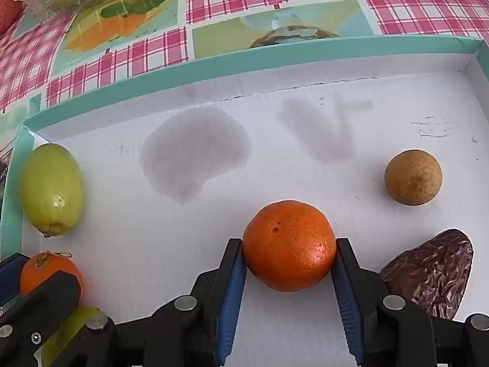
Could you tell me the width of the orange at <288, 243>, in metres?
Roughly 0.034 m.

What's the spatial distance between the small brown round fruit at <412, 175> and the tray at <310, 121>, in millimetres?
Roughly 59 mm.

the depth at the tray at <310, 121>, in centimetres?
Roughly 15.0 cm.

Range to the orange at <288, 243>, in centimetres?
Roughly 10.0 cm.

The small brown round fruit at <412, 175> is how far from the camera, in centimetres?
Roughly 11.6 cm.

